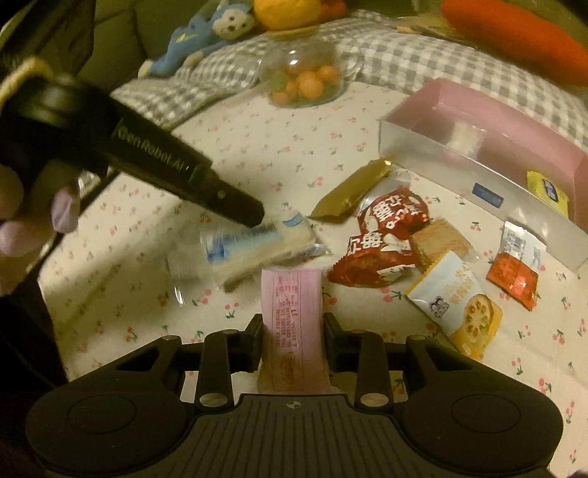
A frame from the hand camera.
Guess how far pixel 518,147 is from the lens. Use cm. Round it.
Approximately 26 cm.
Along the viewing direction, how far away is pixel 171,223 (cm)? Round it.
It's about 27 cm away.
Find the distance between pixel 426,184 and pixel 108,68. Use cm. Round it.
Looks like 90 cm.
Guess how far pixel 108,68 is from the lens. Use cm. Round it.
The camera is 54 cm from pixel 108,68.
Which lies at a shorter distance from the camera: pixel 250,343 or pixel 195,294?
Pixel 250,343 is closer.
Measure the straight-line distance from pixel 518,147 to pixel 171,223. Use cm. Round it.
It's about 45 cm.
